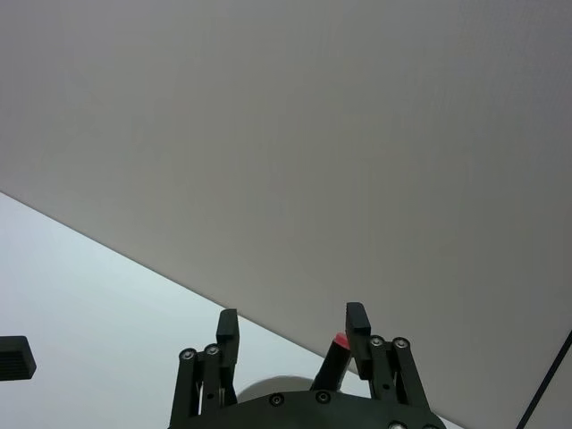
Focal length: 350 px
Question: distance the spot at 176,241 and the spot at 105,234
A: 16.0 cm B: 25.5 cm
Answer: A: 16.0 cm

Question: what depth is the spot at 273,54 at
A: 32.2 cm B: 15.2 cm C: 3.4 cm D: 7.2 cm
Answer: A: 32.2 cm

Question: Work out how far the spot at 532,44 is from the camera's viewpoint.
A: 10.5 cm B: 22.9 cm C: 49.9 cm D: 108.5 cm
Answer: B: 22.9 cm

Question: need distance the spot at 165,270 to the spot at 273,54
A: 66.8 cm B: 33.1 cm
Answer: B: 33.1 cm

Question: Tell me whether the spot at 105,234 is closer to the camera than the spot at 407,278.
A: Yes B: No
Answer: B: No

